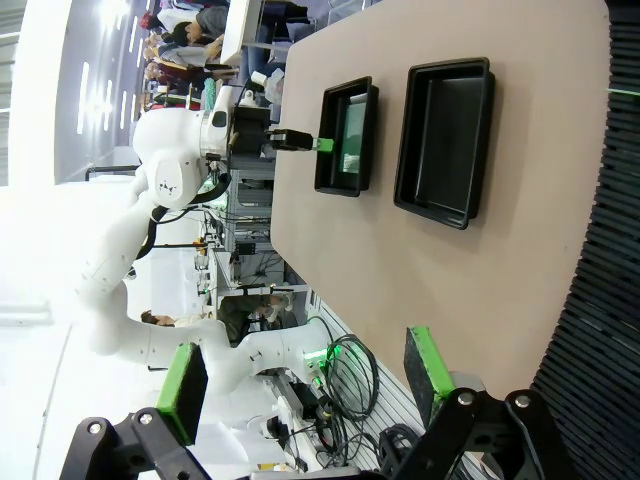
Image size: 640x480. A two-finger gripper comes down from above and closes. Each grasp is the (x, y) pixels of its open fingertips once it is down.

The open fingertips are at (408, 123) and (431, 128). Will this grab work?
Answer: Yes

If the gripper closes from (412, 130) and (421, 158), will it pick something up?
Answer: No

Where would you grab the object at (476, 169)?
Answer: [[449, 91], [460, 50]]

